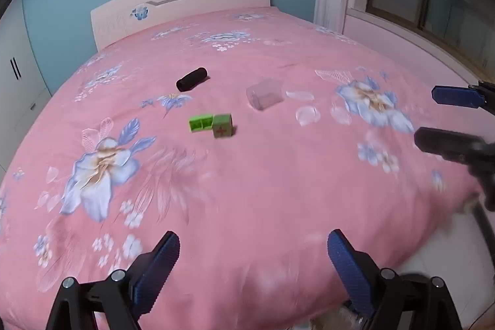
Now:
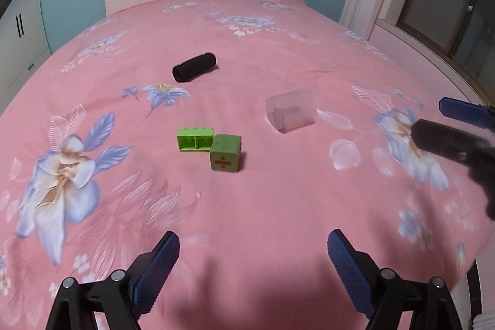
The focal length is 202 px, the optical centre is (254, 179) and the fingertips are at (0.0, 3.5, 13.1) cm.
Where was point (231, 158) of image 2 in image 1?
[226, 126]
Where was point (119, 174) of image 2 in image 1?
[151, 151]
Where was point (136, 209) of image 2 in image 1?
[166, 166]
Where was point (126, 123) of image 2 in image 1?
[149, 122]
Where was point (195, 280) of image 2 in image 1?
[210, 197]
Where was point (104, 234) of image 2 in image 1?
[144, 184]
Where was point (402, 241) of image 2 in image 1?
[364, 163]
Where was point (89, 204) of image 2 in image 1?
[131, 170]
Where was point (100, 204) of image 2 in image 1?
[140, 168]
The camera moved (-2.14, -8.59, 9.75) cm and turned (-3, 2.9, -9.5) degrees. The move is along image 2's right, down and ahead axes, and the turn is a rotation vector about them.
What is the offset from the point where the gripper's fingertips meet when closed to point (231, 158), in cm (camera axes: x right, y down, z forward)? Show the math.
In image 1: (226, 126)
Lens distortion: small
Corrected for the turn = (226, 126) rotated by (3, -2.9, 9.5) degrees = (225, 109)
Shift in y = 109 - 158 = -49 px
Pixels from centre = 109 - 179 = -70 px
Depth = (focal length * move down - pixels from centre * move ahead) / shift = (202 * (-8.59) - (-70) * 9.75) / (-49) = (-1735.18 - (-682.5)) / (-49) = -1052.68 / (-49) = 21.5 cm
Right of the camera = (x - centre x) * depth / focal length = (231 - 254) * 21.5 / 202 = -2.4 cm
Down from the camera = (y - centre y) * depth / focal length = (158 - 179) * 21.5 / 202 = -2.2 cm
Offset = (right, down, depth) - fingertips = (-2.4, -2.2, 21.5) - (0.0, 3.5, 13.1) = (-2.4, -5.7, 8.4) cm
If I closed now, would that point be between the fingertips? no
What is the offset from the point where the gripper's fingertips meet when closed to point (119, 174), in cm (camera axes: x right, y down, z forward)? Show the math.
In image 1: (151, 151)
Lens distortion: too large to triangulate
Estimated depth ≈ 19.3 cm
Right of the camera ≈ -15.5 cm
Down from the camera ≈ -0.5 cm
Offset = (right, down, depth) - fingertips = (-15.5, -0.5, 19.3) - (0.0, 3.5, 13.1) = (-15.5, -4.0, 6.2) cm
If I closed now, would that point be between the fingertips? no
